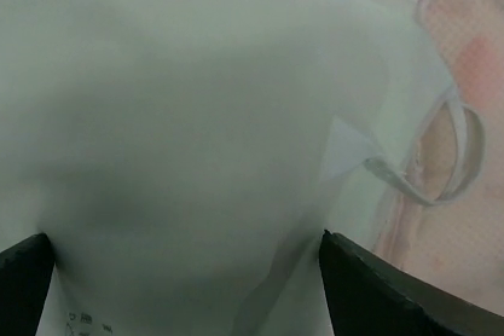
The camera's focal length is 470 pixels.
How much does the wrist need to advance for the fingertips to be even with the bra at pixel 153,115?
Close to 1.6cm.

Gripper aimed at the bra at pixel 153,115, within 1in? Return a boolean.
false

